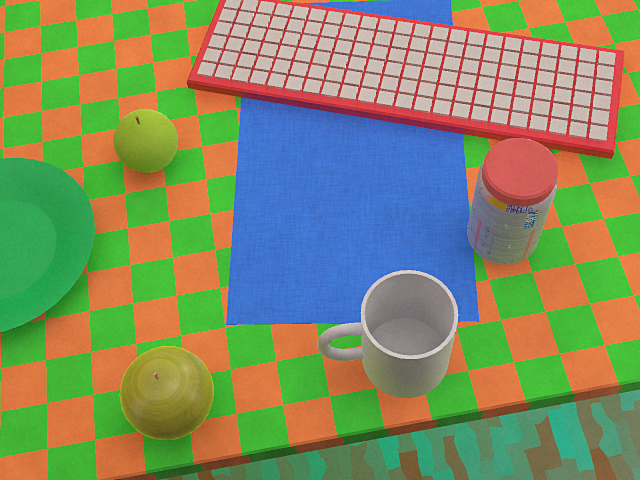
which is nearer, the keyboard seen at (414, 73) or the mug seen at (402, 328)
The mug
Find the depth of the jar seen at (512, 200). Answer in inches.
27 inches
